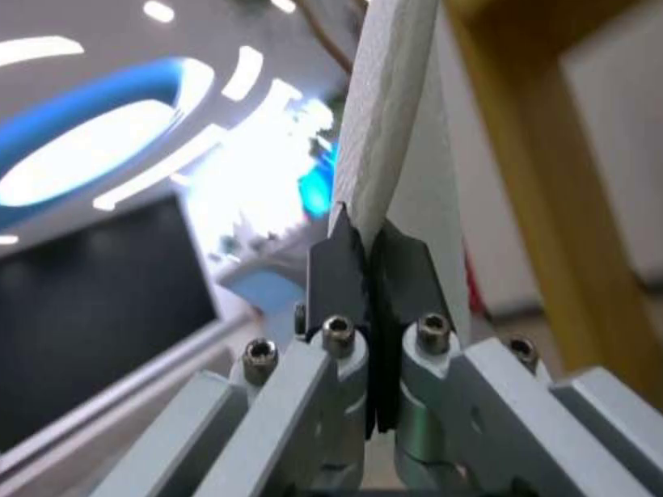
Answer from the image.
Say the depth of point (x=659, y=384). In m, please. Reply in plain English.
From the lens, point (x=659, y=384) is about 0.743 m away.

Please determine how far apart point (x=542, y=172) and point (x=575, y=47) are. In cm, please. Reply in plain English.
Measured point to point, point (x=542, y=172) and point (x=575, y=47) are 43.4 cm apart.

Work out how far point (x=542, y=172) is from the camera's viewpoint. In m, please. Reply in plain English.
The distance between the lens and point (x=542, y=172) is 0.771 m.

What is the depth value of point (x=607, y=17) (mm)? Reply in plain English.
Looking through the camera, point (x=607, y=17) is about 926 mm away.

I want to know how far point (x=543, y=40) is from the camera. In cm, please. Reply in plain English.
The distance between the lens and point (x=543, y=40) is 93.4 cm.

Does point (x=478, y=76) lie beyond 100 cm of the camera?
Nope

